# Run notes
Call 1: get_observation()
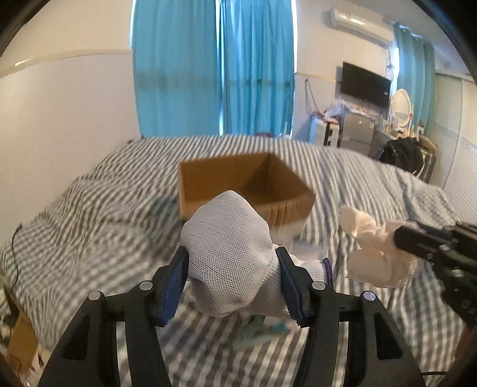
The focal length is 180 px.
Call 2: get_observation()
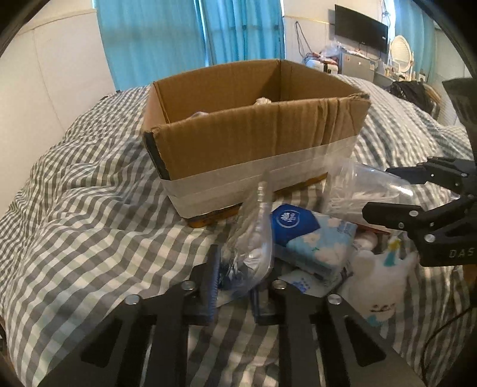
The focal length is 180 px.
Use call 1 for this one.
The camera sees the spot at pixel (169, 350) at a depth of 6.4 inches.
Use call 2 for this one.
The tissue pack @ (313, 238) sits 4.4 inches from the camera.
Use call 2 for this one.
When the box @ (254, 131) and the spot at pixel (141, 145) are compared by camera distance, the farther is the spot at pixel (141, 145).
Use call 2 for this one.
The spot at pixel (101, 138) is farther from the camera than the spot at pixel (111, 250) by 6.7 inches.
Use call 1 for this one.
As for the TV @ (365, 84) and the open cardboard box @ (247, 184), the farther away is the TV.
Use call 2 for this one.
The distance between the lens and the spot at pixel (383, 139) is 8.8 inches.
